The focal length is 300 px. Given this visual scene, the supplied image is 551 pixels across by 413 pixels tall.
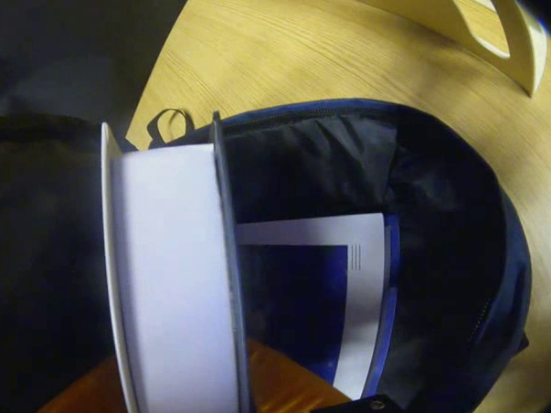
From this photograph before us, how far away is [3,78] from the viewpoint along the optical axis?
0.762 feet

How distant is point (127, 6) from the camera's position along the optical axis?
0.290 metres

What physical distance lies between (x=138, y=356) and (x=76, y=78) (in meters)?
0.457

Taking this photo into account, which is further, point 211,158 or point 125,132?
point 125,132

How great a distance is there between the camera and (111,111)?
0.447 m

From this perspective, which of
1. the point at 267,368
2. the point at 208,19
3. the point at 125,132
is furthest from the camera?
the point at 125,132

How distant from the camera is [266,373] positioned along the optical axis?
4.05 inches

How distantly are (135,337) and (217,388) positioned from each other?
3.6cm

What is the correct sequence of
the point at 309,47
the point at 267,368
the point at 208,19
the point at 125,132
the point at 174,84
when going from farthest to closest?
the point at 125,132 → the point at 174,84 → the point at 208,19 → the point at 309,47 → the point at 267,368

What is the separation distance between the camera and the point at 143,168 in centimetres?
9.9

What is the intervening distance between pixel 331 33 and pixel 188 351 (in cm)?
28.1

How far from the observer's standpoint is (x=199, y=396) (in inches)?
3.07

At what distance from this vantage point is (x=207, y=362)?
8.4 centimetres

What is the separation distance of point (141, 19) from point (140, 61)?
3.67 inches

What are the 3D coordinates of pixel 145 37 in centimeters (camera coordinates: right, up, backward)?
(-17.5, 31.1, -36.0)

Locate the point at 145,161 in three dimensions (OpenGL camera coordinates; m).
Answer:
(-0.047, 0.020, -0.100)

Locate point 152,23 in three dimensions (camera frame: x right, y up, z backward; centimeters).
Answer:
(-15.7, 33.1, -34.3)

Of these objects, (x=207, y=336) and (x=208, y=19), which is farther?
(x=208, y=19)

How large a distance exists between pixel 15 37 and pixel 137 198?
375 mm

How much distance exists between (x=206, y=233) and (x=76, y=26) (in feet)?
1.322

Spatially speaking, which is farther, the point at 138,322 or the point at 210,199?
the point at 210,199

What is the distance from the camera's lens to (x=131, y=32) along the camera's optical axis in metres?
0.331

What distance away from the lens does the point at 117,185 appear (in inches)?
3.66
